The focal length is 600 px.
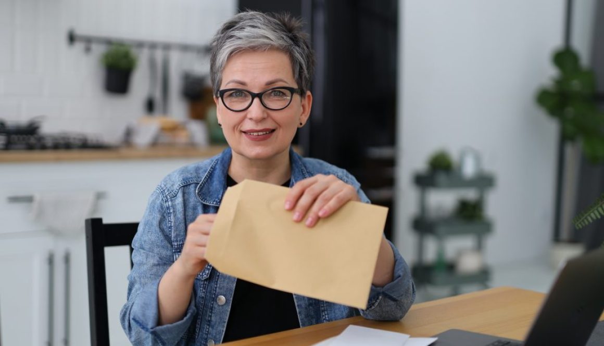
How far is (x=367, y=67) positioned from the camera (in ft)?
10.9

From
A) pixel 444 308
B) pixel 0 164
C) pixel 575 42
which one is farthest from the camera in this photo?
pixel 575 42

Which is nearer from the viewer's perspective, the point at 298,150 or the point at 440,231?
the point at 298,150

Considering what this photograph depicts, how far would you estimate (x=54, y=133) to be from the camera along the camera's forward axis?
2959 millimetres

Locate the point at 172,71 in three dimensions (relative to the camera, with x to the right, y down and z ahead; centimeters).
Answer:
(-71, -56, 330)

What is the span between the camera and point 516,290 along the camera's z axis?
55.3 inches

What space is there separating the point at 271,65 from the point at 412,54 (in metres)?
3.07

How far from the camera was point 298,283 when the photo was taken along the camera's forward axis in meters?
0.86

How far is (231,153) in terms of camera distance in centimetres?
132

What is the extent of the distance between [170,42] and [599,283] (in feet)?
9.12

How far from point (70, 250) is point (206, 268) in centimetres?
144

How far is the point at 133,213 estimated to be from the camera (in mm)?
2553

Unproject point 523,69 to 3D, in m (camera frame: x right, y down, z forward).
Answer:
(1.75, -0.82, 4.77)

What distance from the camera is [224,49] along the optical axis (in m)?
1.19

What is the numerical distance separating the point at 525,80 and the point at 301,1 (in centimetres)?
243

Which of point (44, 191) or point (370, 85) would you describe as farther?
point (370, 85)

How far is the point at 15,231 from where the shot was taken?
90.1 inches

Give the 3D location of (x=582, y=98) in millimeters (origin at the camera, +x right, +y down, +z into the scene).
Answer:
(2054, -549, 4418)

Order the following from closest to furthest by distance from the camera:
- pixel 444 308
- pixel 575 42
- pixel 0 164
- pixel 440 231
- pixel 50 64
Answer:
1. pixel 444 308
2. pixel 0 164
3. pixel 50 64
4. pixel 440 231
5. pixel 575 42

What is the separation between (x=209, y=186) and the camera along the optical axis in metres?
1.25

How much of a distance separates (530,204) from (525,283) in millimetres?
1038

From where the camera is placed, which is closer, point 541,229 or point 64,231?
point 64,231

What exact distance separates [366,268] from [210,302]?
1.40ft
